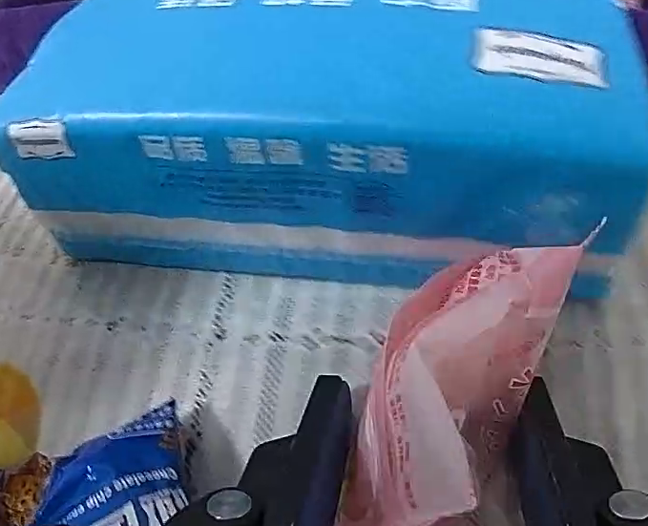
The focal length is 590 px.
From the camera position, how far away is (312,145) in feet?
0.358

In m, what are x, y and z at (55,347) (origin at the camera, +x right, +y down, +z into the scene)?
(-0.075, 0.023, 0.151)

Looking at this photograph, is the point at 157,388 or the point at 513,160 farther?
the point at 157,388

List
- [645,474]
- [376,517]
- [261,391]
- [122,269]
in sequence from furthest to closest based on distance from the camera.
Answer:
[122,269]
[261,391]
[645,474]
[376,517]

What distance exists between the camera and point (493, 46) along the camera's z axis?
0.360 feet

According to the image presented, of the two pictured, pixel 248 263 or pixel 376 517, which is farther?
pixel 248 263

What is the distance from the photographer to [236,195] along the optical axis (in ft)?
0.413

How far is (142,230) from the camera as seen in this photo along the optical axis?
0.145m

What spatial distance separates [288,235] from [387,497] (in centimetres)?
6.8

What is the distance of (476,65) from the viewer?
10.7cm

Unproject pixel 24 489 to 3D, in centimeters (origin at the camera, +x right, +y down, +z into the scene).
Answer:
(-7.2, 5.2, 11.8)

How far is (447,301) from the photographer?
10.0 cm

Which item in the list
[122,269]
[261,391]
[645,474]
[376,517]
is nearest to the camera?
[376,517]

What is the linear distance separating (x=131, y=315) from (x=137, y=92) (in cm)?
6.2

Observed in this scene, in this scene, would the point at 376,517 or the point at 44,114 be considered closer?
the point at 376,517

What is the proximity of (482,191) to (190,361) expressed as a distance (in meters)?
0.081

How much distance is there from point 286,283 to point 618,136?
9.0 centimetres

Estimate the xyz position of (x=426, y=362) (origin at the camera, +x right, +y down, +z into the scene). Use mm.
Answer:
(16, 16, 93)

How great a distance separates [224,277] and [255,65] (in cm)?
6.1

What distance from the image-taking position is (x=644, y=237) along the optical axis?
14.7 cm

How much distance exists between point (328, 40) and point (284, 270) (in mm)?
59

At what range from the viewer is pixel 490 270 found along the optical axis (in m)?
0.099

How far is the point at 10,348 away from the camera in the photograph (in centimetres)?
15.2
